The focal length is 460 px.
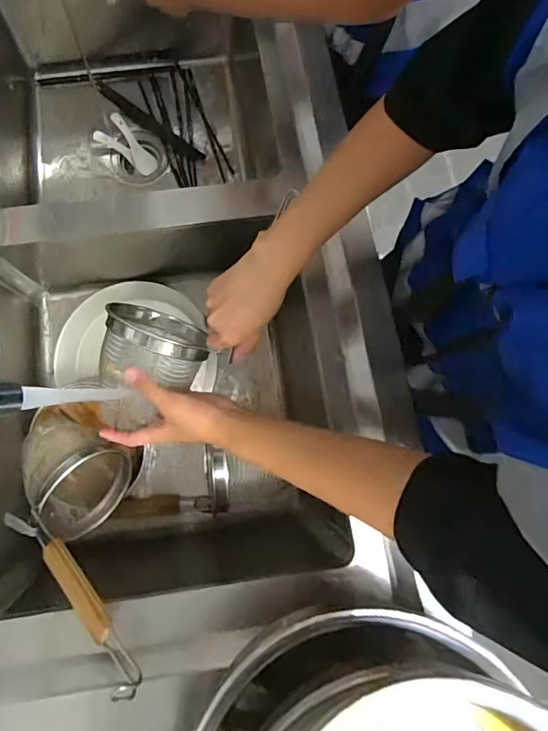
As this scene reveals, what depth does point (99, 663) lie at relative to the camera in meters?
0.488

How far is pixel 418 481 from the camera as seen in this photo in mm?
369

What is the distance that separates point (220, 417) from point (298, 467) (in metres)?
0.092

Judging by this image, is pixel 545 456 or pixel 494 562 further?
pixel 494 562

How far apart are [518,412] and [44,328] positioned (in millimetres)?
684

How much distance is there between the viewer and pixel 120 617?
1.614ft

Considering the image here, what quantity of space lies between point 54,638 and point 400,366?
459 millimetres

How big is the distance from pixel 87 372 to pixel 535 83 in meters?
0.640

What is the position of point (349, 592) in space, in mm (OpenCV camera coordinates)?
(65, 214, 535)

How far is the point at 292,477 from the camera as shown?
1.429 feet

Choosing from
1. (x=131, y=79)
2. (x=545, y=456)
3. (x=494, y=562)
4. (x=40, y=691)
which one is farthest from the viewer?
(x=131, y=79)

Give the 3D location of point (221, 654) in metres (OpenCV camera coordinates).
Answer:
(-0.059, 0.265, 0.503)

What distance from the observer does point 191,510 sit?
745mm

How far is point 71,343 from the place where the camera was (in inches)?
27.25

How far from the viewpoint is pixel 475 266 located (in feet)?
1.069

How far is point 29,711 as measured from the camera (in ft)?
1.523

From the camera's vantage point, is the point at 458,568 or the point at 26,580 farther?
the point at 26,580

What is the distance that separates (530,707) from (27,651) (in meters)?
0.428

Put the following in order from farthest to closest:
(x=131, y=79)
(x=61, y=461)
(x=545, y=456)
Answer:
(x=131, y=79)
(x=61, y=461)
(x=545, y=456)

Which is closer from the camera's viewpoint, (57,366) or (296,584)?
(296,584)

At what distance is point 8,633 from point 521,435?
0.498 m

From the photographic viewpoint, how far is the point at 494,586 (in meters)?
0.317

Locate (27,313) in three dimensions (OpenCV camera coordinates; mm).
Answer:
(-407, -90, 698)
